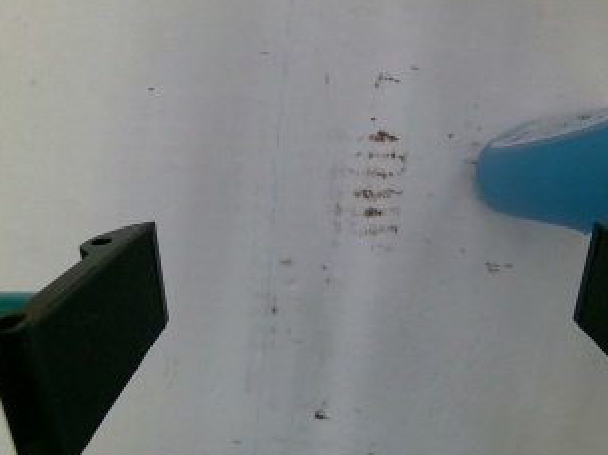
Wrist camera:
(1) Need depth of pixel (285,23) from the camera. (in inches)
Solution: 10.0 in.
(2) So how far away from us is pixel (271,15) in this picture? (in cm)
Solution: 25.4 cm.
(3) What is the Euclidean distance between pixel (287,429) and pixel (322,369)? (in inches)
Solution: 1.9 in.
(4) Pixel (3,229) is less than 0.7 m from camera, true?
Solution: Yes.
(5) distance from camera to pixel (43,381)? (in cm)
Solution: 6.3 cm.
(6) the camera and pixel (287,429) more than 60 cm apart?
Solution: No.
